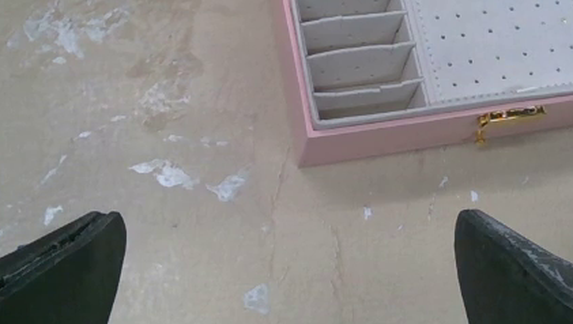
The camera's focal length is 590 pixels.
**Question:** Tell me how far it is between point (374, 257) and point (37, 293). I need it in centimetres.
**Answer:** From point (374, 257) to point (37, 293) it is 27.8 centimetres.

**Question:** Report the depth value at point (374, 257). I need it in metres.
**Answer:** Looking through the camera, point (374, 257) is about 0.363 metres away.

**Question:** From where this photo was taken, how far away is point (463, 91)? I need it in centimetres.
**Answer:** The estimated depth of point (463, 91) from the camera is 30.8 centimetres.

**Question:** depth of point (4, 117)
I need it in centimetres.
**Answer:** The camera sees point (4, 117) at a depth of 37.0 centimetres.

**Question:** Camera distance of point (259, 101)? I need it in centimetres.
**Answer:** The distance between the lens and point (259, 101) is 38.0 centimetres.

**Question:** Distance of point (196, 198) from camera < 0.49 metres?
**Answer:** yep

